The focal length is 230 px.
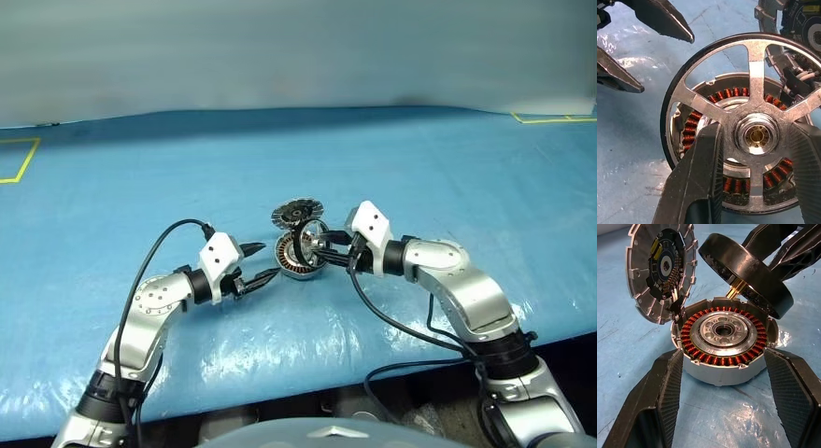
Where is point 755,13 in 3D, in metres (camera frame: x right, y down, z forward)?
(0.028, -0.059, 0.134)

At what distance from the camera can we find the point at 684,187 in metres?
0.064

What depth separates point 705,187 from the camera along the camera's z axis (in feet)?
0.209

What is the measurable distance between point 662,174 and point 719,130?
0.089 metres

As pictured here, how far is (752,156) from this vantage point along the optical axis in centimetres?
9.8

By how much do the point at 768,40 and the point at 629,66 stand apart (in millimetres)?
155

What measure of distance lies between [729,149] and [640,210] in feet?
0.283

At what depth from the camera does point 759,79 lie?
9.0cm

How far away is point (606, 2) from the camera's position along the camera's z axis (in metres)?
0.178

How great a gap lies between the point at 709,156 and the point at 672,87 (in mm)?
37

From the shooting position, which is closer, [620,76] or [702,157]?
[702,157]

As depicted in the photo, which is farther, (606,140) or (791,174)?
(606,140)

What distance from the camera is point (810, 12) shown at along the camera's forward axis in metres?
0.112

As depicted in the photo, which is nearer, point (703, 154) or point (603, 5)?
point (703, 154)

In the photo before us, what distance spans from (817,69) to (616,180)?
142mm

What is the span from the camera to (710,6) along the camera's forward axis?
25.6 centimetres

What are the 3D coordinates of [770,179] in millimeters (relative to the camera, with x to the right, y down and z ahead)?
(30, 33, 111)

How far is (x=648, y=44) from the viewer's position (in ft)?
0.735

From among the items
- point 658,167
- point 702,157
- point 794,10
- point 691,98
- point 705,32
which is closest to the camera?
point 702,157

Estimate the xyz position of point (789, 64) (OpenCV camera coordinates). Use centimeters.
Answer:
(5.0, -3.0, 13.8)

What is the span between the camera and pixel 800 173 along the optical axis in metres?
0.079

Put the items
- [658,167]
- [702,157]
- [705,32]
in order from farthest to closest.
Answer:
[705,32] → [658,167] → [702,157]
